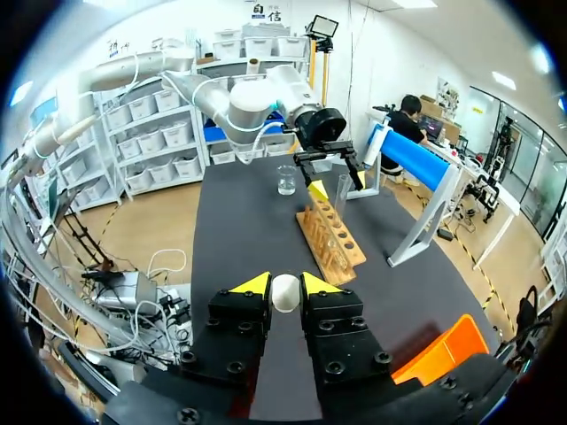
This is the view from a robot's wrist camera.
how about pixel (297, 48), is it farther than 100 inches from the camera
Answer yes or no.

no

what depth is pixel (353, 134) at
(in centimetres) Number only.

275

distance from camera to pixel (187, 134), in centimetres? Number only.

167

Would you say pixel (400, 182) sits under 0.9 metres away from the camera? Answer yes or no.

no

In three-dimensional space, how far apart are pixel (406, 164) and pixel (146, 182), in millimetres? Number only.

2443

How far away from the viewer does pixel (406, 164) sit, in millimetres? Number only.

374

